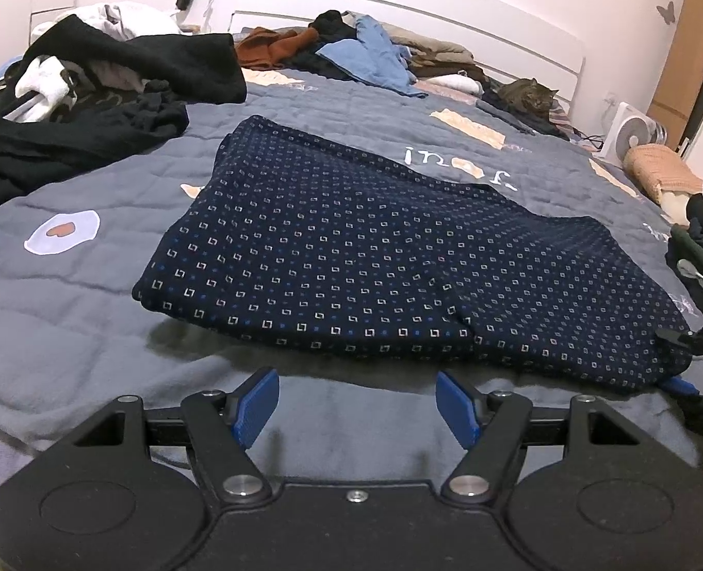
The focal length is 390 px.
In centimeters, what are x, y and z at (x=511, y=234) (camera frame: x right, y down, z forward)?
(14.1, -4.4, 31.8)

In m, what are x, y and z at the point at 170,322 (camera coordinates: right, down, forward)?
(-0.113, 0.023, 0.222)

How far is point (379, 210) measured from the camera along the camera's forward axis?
0.30 metres

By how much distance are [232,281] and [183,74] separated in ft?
1.62

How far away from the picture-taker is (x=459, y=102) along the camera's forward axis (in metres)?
1.19

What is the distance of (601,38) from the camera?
4.666ft

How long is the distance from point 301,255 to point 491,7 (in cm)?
189.0

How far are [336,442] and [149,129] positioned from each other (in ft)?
1.32

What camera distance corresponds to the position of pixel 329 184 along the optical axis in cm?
32.3

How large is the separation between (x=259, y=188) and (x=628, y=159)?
6.298 ft

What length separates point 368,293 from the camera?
23.6 centimetres

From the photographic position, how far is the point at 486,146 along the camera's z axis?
30.26 inches

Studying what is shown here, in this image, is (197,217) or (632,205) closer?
(197,217)

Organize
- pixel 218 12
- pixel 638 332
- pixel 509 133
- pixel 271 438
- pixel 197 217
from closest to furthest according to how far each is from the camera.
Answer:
pixel 271 438 < pixel 197 217 < pixel 638 332 < pixel 509 133 < pixel 218 12

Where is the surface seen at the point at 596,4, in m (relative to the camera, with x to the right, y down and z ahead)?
(1.297, -1.487, 1.314)

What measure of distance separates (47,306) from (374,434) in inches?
8.82

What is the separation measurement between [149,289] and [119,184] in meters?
0.21

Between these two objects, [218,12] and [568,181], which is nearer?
[568,181]

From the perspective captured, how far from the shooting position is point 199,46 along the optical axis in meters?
0.55

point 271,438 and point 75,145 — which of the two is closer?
point 271,438

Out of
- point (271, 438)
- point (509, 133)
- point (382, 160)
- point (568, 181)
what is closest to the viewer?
point (271, 438)

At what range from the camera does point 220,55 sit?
1.836 feet

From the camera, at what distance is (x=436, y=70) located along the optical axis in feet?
4.56
